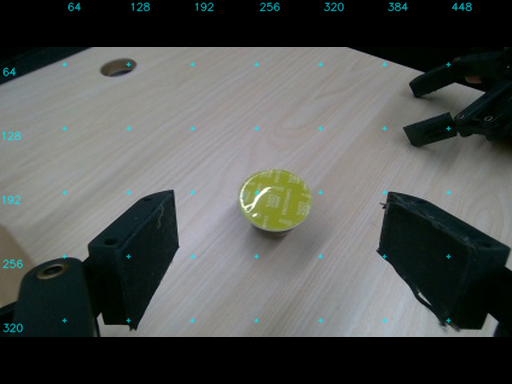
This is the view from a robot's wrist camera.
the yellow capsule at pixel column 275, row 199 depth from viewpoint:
7.5 in.
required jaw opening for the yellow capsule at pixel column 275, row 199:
2.1 in.
